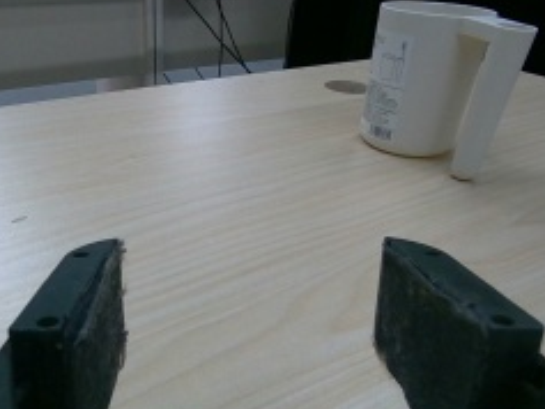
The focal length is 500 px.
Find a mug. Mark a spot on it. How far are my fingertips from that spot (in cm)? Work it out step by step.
Where the fingertips would meet: pixel (253, 272), depth: about 11.4 cm
Mug: pixel (449, 49), depth: about 31.6 cm
Forward = object depth - fingertip depth = 31.6 - 11.4 = 20.2 cm
Right of the fingertips: about 14.2 cm
Down from the fingertips: about -12.8 cm
Total distance = sqrt(forward^2 + right^2 + down^2) = sqrt(20.2^2 + 14.2^2 + (-12.8)^2) = 27.8 cm
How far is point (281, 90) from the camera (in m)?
0.50
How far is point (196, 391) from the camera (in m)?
0.18
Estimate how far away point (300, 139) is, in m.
0.39
